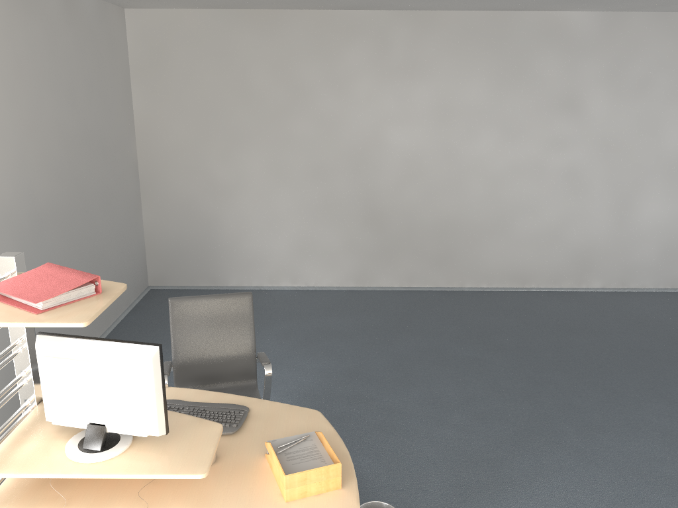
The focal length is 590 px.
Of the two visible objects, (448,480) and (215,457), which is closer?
(215,457)

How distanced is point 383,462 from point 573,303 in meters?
3.62

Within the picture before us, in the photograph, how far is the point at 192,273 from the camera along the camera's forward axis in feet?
22.0

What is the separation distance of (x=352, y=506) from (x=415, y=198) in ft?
15.2

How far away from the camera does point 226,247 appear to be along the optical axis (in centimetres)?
662

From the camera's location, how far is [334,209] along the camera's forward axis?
21.3 feet

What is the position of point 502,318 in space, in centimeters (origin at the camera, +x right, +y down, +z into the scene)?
(165, 65, 592)

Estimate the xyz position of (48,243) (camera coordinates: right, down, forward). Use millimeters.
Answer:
(-2176, -77, 4392)

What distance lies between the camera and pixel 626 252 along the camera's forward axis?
664 cm

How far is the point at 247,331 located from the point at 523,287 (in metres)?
4.22

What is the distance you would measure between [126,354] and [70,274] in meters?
0.39

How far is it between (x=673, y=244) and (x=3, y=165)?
21.6ft

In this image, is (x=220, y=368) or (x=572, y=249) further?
(x=572, y=249)

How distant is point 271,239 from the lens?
6.59 meters

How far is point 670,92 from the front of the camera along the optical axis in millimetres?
6164

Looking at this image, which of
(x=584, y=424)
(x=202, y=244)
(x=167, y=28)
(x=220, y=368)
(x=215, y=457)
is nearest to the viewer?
(x=215, y=457)

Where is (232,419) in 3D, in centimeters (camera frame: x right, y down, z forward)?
(-49, 76, 270)

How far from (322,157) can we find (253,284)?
5.42ft

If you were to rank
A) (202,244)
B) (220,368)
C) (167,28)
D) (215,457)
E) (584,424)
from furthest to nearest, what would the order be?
1. (202,244)
2. (167,28)
3. (584,424)
4. (220,368)
5. (215,457)

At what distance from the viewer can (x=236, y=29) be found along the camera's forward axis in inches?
236

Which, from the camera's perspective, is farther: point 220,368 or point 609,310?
point 609,310

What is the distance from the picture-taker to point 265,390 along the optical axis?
10.6ft

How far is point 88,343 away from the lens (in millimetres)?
2217
